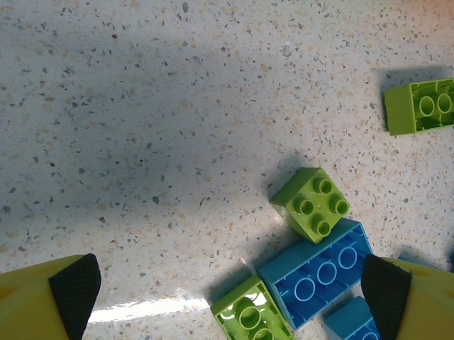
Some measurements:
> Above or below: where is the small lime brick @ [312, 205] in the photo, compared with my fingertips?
Above.
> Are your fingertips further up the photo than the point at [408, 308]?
Yes.
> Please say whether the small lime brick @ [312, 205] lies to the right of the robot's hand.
Yes.
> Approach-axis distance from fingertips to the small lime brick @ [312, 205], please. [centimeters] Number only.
5.6
